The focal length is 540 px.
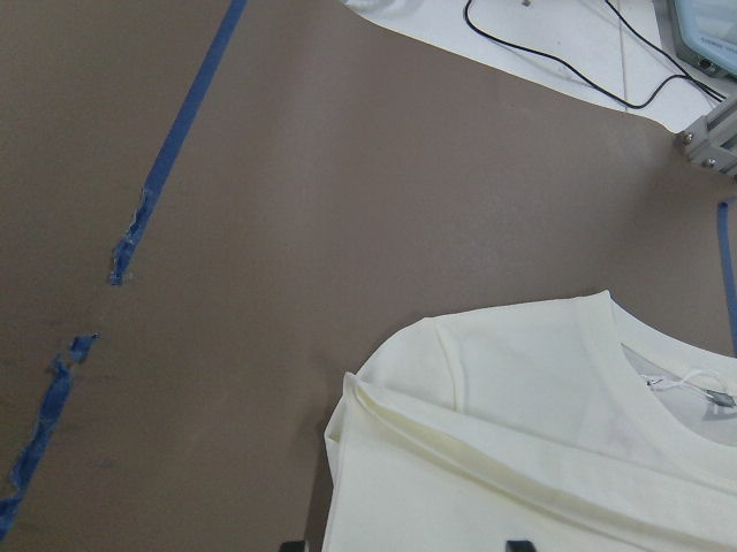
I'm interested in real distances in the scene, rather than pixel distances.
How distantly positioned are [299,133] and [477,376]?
18.7 centimetres

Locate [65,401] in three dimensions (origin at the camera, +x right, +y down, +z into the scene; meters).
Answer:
(-0.138, 0.056, 0.243)

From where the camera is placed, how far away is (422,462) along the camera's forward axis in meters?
0.275

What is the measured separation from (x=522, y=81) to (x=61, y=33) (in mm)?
326

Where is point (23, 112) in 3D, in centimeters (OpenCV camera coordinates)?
(-19.3, -9.4, 29.8)

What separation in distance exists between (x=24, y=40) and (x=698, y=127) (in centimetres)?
48.1

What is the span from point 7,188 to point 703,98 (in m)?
0.746

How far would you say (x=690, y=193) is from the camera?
16.59 inches

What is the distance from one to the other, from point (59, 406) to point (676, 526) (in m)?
0.329

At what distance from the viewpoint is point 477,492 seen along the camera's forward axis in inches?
10.90

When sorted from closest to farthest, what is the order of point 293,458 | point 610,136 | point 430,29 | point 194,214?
1. point 293,458
2. point 194,214
3. point 610,136
4. point 430,29

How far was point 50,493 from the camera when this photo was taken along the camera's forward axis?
227 millimetres

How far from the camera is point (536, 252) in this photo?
35.6 cm

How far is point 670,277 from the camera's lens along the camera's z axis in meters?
0.379

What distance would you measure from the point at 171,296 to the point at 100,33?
185 mm

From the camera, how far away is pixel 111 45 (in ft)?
1.093

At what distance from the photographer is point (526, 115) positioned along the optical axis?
0.410 meters

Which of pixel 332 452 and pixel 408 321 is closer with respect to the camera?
pixel 332 452

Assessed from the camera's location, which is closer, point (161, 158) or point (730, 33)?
point (161, 158)

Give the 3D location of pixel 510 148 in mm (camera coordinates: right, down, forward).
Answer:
(103, -95, 390)

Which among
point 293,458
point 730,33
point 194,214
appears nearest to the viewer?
point 293,458

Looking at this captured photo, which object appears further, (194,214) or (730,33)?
(730,33)

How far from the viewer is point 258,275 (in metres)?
0.295
